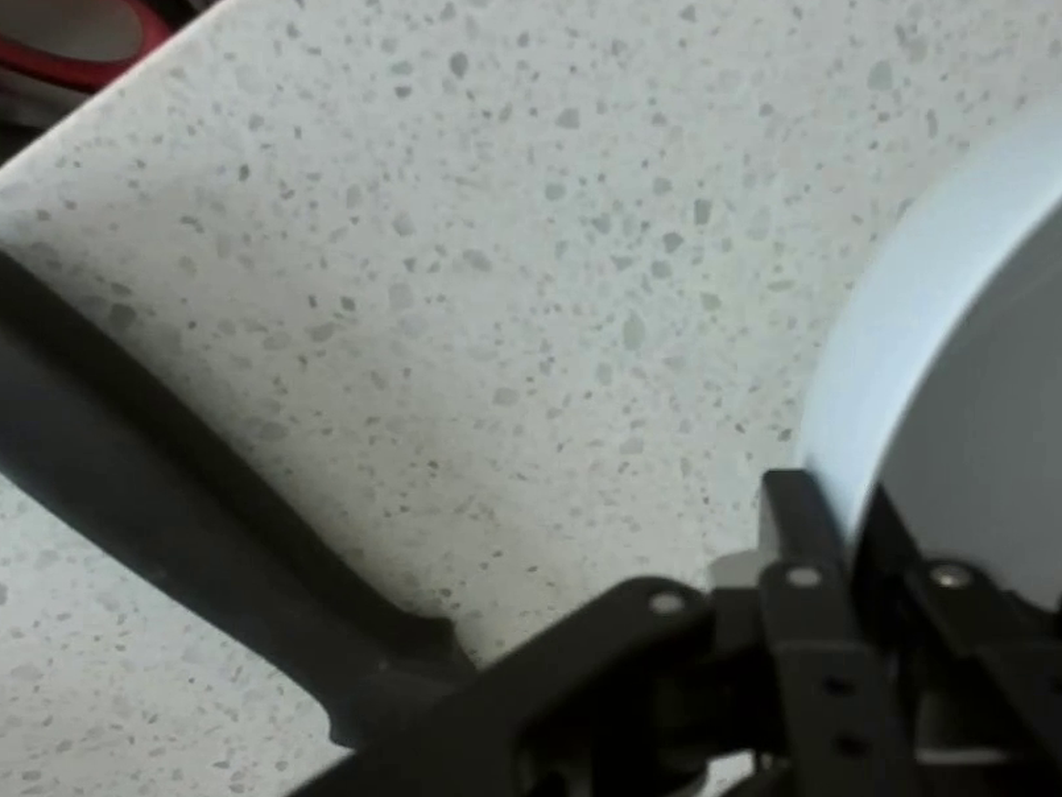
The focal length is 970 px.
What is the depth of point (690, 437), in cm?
20.9
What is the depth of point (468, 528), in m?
0.208
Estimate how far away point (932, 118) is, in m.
0.191
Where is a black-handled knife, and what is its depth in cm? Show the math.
Position in the image: (25, 380)
Endpoints: (101, 547), (204, 425)
Apparent span = √((204 − 101)² + (547 − 425)²) = 160 px
True span ≈ 2.8 cm
Depth = focal length × true span ÷ apparent span = 970 × 2.8 ÷ 160 = 17.0 cm
